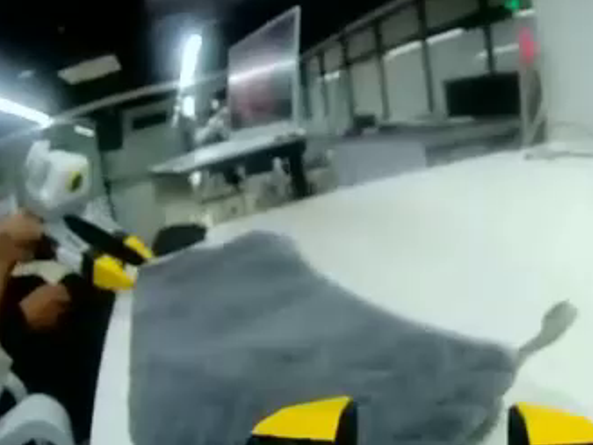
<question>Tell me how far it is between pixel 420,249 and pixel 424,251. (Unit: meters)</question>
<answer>0.007 meters</answer>
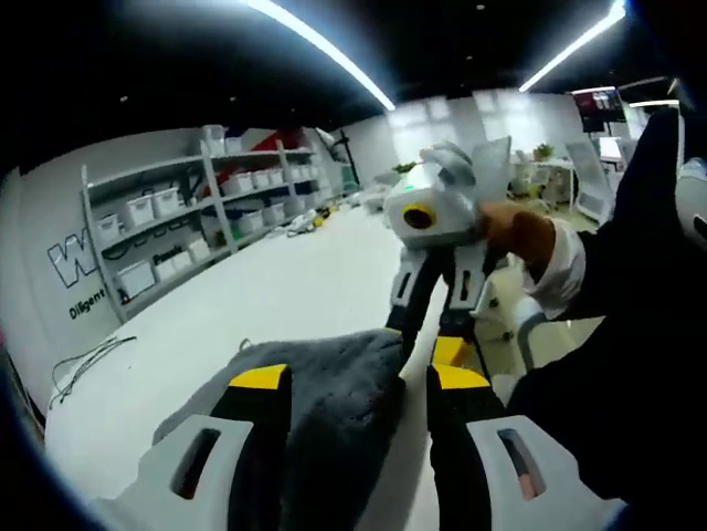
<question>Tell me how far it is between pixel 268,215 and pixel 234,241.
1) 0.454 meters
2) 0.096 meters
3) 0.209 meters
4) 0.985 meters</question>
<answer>4</answer>
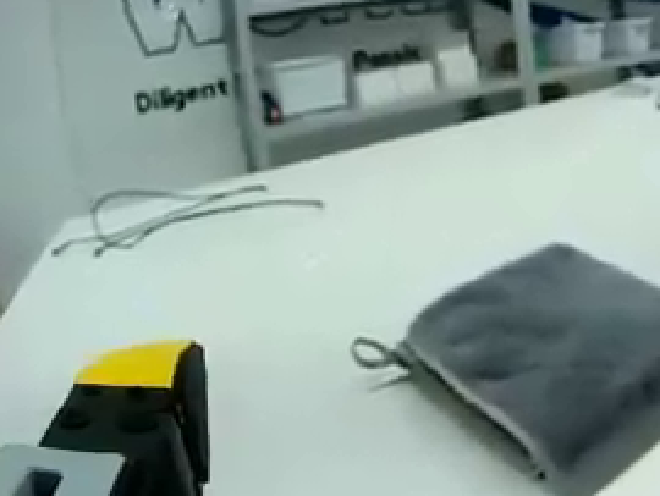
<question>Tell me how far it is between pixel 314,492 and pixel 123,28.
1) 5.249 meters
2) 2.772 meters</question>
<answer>2</answer>
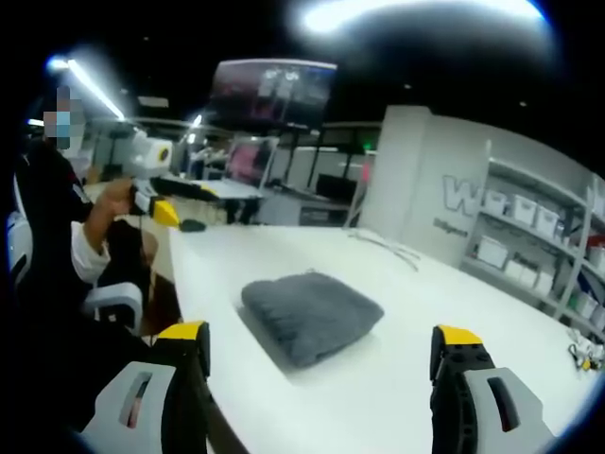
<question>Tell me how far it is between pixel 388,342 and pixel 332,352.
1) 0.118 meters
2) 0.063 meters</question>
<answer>1</answer>
